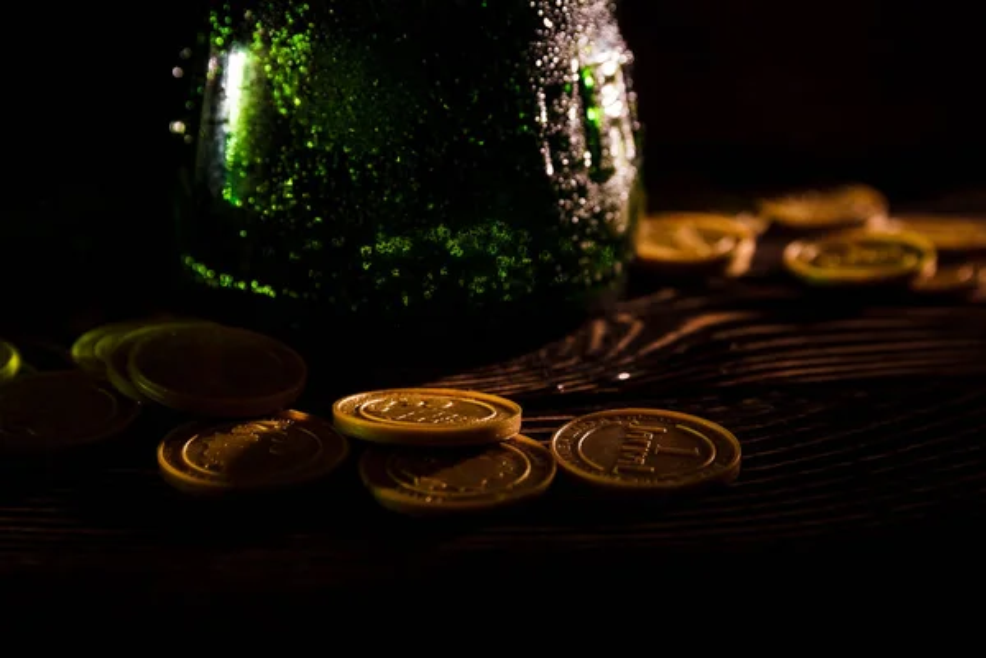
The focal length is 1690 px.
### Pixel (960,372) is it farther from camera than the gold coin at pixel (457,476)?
yes

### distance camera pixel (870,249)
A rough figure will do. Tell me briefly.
48 cm or so.

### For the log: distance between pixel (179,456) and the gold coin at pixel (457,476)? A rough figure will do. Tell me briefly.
Around 6 cm, point to point.

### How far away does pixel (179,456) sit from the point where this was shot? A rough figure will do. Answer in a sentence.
It's roughly 34 cm from the lens.

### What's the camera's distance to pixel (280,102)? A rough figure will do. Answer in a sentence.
It's roughly 37 cm from the lens.

